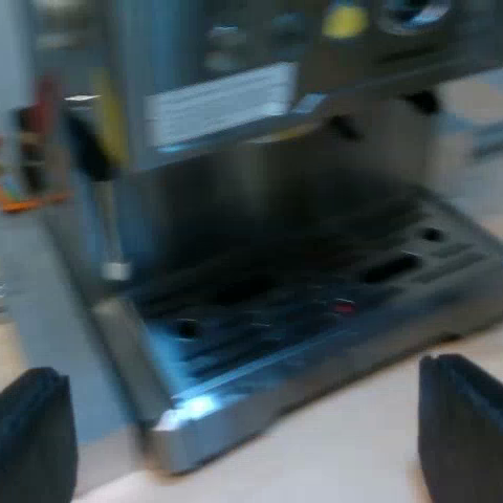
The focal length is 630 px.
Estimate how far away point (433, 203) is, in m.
0.556
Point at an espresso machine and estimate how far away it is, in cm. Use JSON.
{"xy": [232, 94], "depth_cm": 28.9}
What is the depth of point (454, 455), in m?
0.104
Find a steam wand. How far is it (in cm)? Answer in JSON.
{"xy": [108, 220], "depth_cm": 42.7}
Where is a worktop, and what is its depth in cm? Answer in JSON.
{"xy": [336, 451], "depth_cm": 43.2}
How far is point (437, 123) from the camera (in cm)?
53.9
